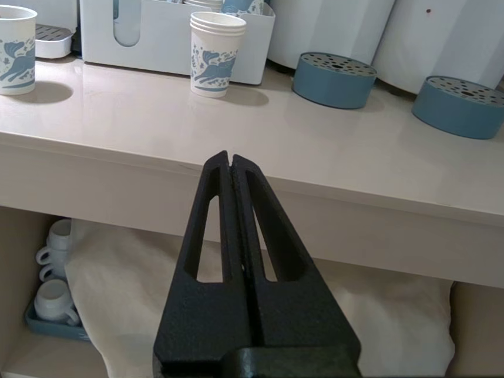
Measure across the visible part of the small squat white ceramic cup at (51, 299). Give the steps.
Actual size ≈ 8.1 cm
Endpoints: (45, 282), (60, 322)
Size in pixels = √((60 − 45)² + (322 − 282)²) = 43 px
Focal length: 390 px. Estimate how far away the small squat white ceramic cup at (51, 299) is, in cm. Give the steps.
Depth = focal length × actual size / size in pixels = 390 × 8.1 / 43 = 73.5 cm
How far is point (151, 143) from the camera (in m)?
0.407
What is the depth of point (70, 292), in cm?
68.6
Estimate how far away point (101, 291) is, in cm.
68.1
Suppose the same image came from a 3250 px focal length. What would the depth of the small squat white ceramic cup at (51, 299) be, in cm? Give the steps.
Depth = focal length × actual size / size in pixels = 3250 × 8.1 / 43 = 612.2 cm
